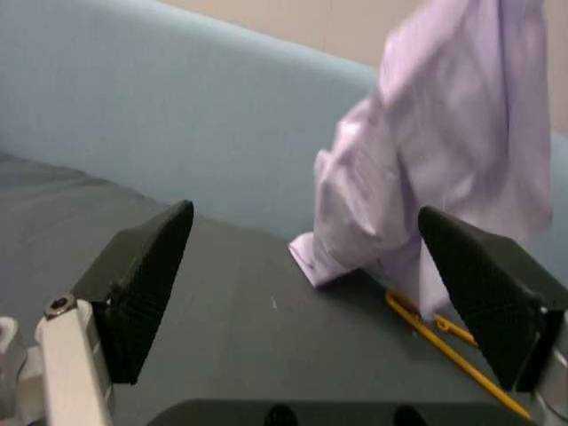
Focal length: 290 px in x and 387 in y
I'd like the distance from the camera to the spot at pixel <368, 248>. Around 472 mm
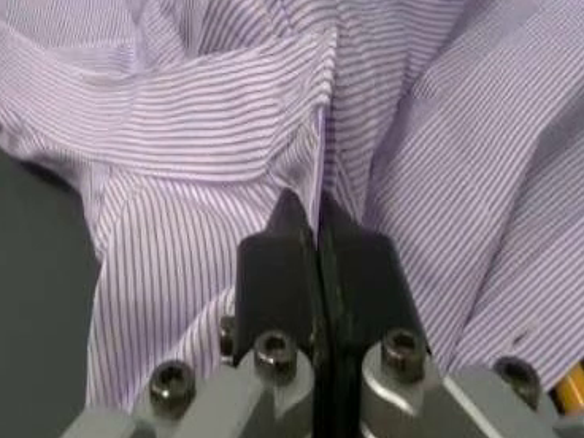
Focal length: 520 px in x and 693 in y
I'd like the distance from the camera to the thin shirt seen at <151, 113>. Around 200 mm
